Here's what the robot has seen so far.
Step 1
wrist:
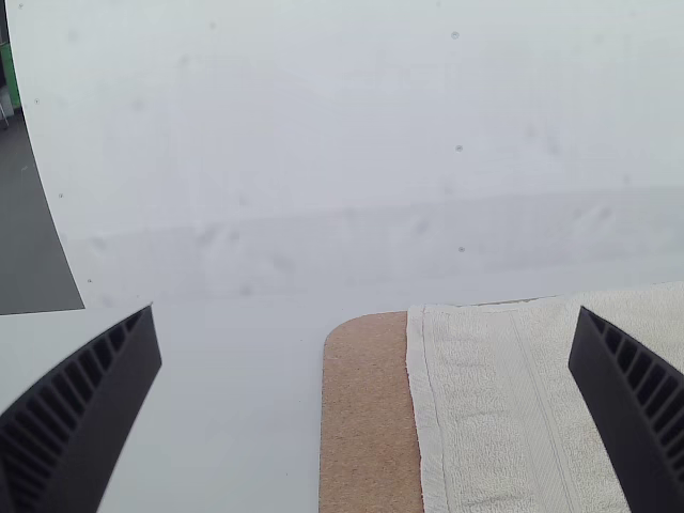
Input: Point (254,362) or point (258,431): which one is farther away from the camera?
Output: point (254,362)
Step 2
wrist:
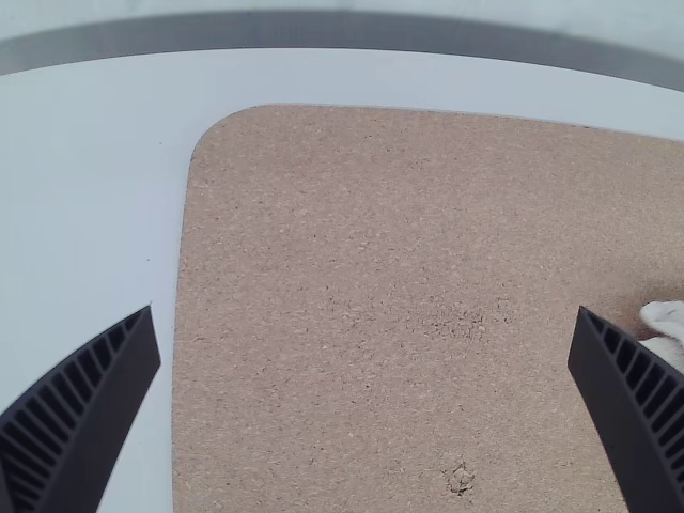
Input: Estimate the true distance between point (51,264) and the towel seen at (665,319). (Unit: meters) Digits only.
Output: 0.305
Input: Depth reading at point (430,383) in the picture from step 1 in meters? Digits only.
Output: 0.393
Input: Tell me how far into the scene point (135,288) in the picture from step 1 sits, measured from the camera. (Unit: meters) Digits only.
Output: 0.829
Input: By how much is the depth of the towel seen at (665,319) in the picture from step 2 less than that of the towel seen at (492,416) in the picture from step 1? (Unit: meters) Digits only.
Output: 0.098
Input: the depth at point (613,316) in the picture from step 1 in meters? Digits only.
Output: 0.429
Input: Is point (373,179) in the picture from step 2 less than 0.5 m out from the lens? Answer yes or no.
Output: yes
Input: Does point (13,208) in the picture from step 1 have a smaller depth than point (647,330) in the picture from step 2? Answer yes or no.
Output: no
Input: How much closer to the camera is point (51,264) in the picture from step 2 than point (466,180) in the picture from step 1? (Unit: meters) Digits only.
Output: 0.503
